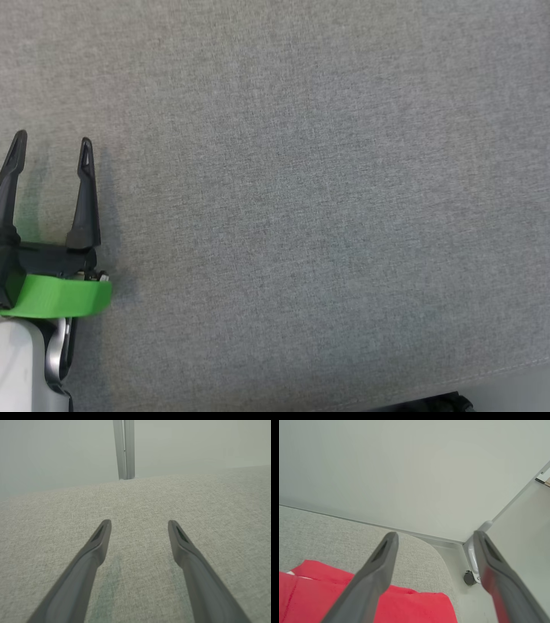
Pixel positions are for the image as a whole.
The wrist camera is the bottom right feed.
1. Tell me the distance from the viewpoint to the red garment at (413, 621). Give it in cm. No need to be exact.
20
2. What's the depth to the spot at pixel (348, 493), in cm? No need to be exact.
61
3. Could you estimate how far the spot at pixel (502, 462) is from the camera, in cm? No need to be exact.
58
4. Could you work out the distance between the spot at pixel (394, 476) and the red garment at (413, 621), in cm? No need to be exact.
46
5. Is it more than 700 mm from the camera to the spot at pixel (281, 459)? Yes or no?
no
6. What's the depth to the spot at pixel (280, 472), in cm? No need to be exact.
54
